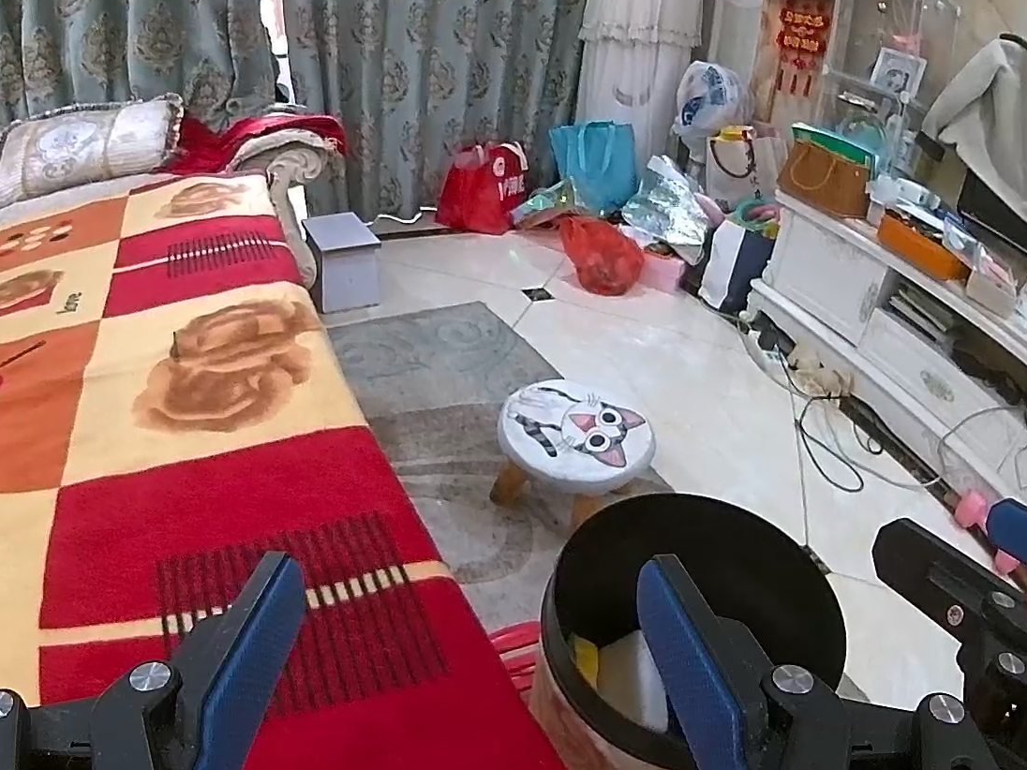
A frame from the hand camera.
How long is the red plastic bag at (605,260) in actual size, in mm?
Approx. 306 millimeters.
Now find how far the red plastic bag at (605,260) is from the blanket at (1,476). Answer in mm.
Approx. 1739 millimeters.
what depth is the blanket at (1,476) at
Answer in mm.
Approx. 326 millimeters.
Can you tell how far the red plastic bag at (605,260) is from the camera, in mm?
Approx. 1773 millimeters.
